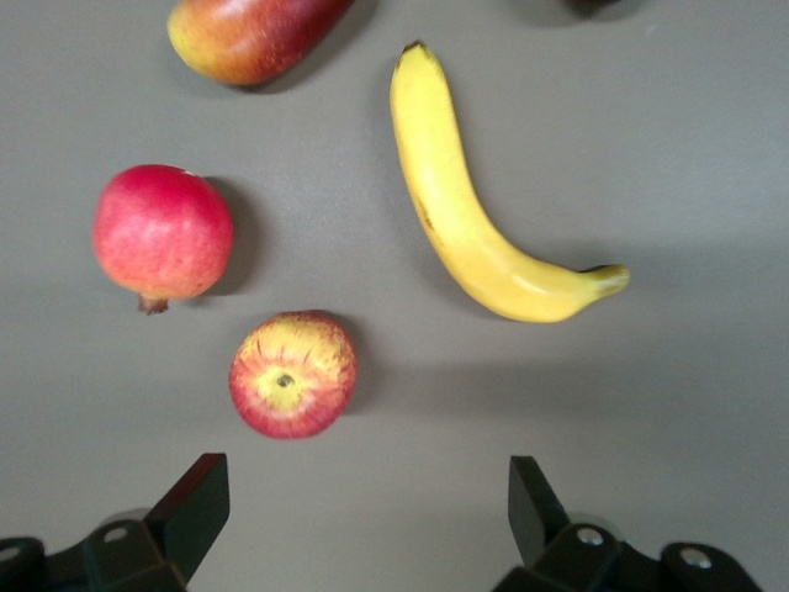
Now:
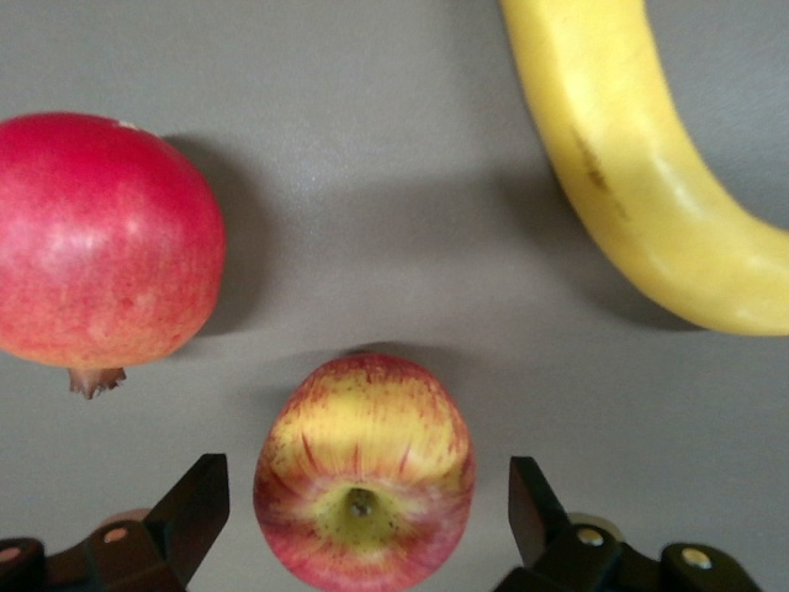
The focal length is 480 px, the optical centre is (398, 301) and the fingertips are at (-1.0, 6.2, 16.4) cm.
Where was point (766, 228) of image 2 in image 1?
[523, 259]
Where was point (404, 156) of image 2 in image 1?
[340, 201]
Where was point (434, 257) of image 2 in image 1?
[353, 261]
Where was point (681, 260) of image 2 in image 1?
[472, 271]
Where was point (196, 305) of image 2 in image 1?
[212, 268]
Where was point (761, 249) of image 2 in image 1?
[516, 269]
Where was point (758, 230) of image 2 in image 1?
[516, 258]
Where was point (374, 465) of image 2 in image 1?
[291, 358]
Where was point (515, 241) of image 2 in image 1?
[401, 257]
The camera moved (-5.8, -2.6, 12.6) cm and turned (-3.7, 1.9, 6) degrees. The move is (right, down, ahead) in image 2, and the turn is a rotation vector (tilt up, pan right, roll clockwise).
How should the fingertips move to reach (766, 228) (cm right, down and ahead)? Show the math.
Same point in image 1: (523, 259)
Lens distortion: small
Without the rotation = (523, 259) rotated by (3.7, -1.9, -6) degrees = (500, 216)
Shift in x = 500 − 766 = -266 px
Pixels from centre = 500 − 398 = 102 px
Depth = (focal length × move right − pixels from centre × move ahead) ÷ shift = (480 × (-5.8) − 102 × 12.6) ÷ (-266) = (-2784 − 1285.2) ÷ (-266) = -4069.2 ÷ (-266) = 15.3 cm
Right of the camera ≈ 11.9 cm
Down from the camera ≈ -2.3 cm
From the fingertips = (right, down, depth) − fingertips = (11.9, -2.3, 15.3) − (-1.0, 6.2, 16.4) = (12.9, -8.5, -1.1) cm
Between the fingers? no
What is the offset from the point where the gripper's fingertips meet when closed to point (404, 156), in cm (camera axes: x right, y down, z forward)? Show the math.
Same point in image 1: (340, 201)
Lens distortion: small
Without the rotation = (340, 201) rotated by (3.7, -1.9, -6) degrees = (311, 175)
Shift in x = 311 − 404 = -93 px
Pixels from centre = 311 − 398 = -87 px
Depth = (focal length × move right − pixels from centre × move ahead) ÷ shift = (480 × (-5.8) − (-87) × 12.6) ÷ (-93) = (-2784 − (-1096.2)) ÷ (-93) = -1687.8 ÷ (-93) = 18.1 cm
Right of the camera = (x − centre x) × depth ÷ focal length = (404 − 398) × 18.1 ÷ 480 = 0.2 cm
Down from the camera = (y − centre y) × depth ÷ focal length = (156 − 301) × 18.1 ÷ 480 = -5.5 cm
From the fingertips = (right, down, depth) − fingertips = (0.2, -5.5, 18.1) − (-1.0, 6.2, 16.4) = (1.2, -11.7, 1.7) cm
Between the fingers? no
